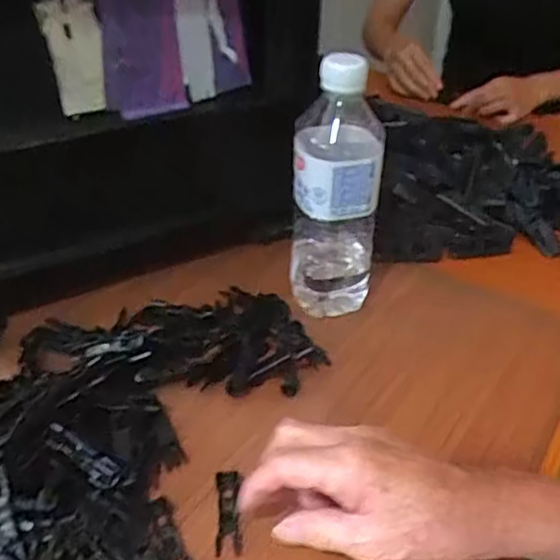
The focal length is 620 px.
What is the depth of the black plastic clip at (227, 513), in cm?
37.8
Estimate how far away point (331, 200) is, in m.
0.456
